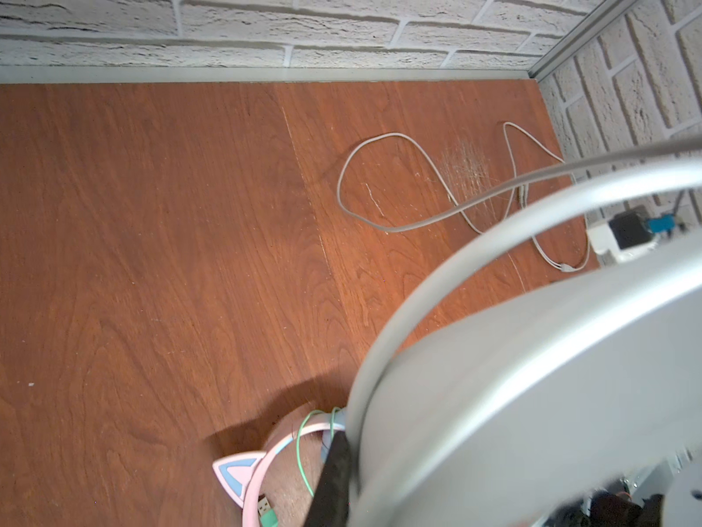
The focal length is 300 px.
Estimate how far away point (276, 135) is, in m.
0.41
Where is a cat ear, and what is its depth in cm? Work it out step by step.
Position in the image: (233, 467)
Edges: (213, 462), (250, 478)
Apparent span = sqrt((250 - 213)^2 + (478 - 462)^2) = 40 px
Actual span ≈ 4.0 cm
Distance = focal length * actual span / apparent span = 300 * 4.0 / 40 = 30.0 cm
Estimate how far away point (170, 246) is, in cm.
33.7
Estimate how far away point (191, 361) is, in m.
0.33
